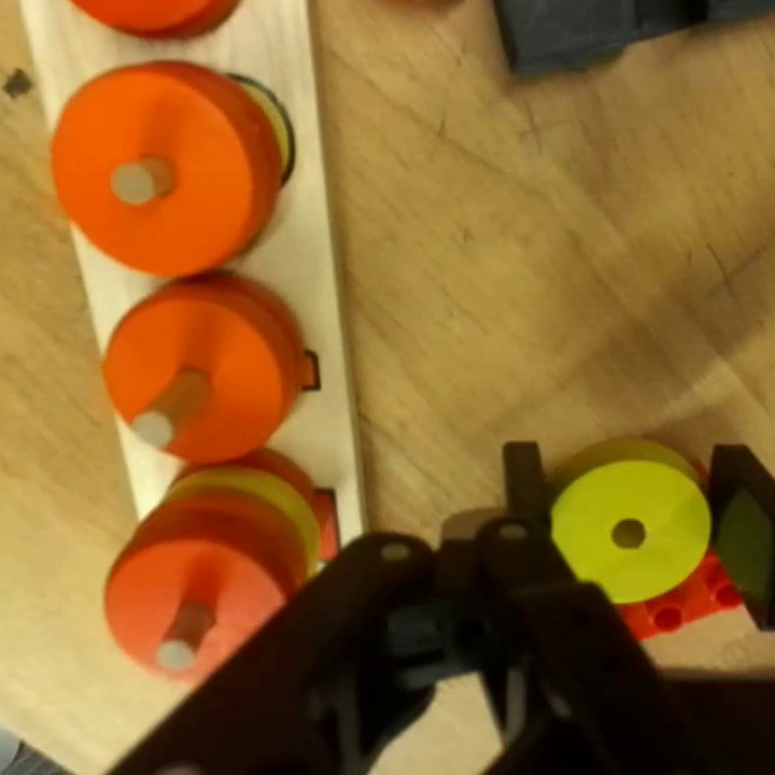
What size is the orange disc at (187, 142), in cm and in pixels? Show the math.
Real size ~ 3.9 cm
Edges: (90, 240), (241, 89)
Size in the image = sqrt((241 - 90)**2 + (240 - 89)**2) = 214 px
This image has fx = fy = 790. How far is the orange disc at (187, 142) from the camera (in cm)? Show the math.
Distance = focal length * real size / size in the image = 790 * 3.9 / 214 = 14.4 cm
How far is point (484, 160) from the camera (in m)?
0.17
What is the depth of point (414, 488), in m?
0.20
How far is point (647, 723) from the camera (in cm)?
7.7
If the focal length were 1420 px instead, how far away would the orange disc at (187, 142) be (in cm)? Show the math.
Distance = focal length * real size / size in the image = 1420 * 3.9 / 214 = 25.9 cm
